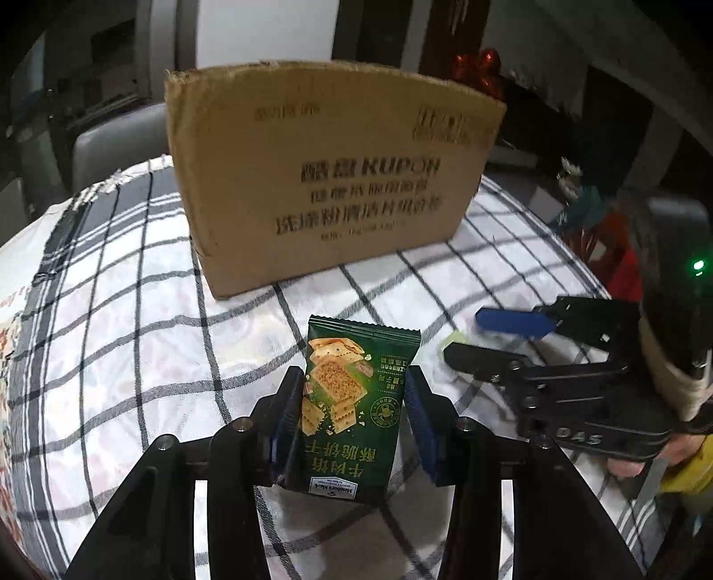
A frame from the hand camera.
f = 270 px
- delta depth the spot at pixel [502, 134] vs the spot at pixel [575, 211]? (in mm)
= 1809
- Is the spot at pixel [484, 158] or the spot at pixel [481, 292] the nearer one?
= spot at pixel [484, 158]
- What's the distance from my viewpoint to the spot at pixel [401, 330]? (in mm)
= 124
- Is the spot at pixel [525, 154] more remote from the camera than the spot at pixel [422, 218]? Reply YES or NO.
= YES
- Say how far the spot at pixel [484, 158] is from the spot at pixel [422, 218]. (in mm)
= 78
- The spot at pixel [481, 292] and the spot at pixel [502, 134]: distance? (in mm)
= 3079
